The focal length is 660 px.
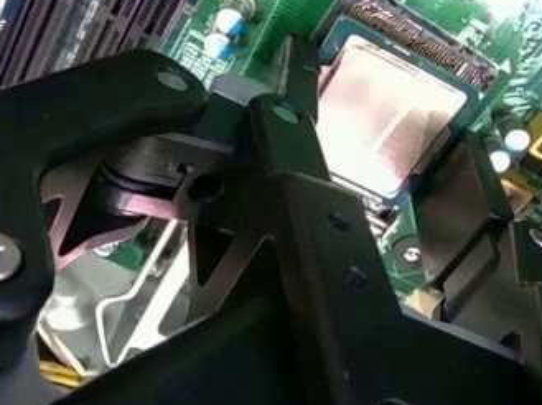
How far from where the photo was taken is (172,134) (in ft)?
0.363

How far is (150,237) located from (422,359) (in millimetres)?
124

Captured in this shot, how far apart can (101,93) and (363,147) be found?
7.6cm

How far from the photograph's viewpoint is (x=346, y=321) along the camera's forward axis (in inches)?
2.96

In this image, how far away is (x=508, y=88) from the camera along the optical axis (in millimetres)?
154

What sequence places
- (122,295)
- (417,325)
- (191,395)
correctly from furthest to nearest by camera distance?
(122,295) > (417,325) > (191,395)

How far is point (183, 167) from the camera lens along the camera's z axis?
0.114 meters

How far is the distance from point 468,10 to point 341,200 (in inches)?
2.90

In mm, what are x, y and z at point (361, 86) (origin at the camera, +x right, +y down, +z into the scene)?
(21, -27, 148)

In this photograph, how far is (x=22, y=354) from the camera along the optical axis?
0.073m

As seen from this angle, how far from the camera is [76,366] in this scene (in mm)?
208

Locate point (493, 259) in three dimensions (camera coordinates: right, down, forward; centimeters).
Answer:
(4.2, 1.1, 12.1)

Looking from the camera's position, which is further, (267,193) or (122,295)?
(122,295)

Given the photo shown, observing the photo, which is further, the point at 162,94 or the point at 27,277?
the point at 162,94

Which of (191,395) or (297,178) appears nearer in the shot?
(191,395)

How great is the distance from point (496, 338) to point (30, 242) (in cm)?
7.2

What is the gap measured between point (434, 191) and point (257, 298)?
81 millimetres

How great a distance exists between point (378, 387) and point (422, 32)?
0.099 metres

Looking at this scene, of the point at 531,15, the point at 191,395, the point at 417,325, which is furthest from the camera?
the point at 531,15

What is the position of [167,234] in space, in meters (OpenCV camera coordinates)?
(-0.027, 0.008, 0.177)

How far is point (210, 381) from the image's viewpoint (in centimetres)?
7.0

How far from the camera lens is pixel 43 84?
9.5 cm

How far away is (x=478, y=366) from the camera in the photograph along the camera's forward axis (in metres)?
0.088
